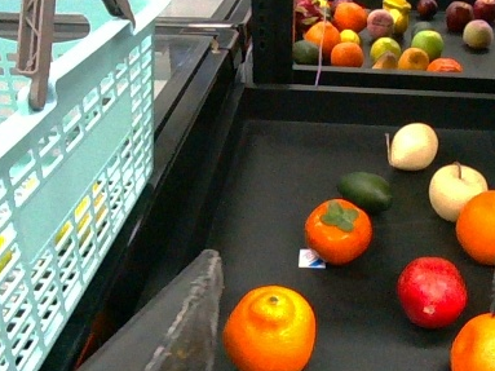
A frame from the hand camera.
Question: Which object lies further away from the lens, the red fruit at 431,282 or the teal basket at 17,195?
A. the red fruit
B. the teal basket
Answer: A. the red fruit

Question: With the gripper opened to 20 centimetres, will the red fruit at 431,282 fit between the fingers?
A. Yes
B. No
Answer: A. Yes

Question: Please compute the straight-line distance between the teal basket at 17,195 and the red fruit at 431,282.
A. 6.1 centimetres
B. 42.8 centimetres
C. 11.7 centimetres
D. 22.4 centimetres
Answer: B. 42.8 centimetres

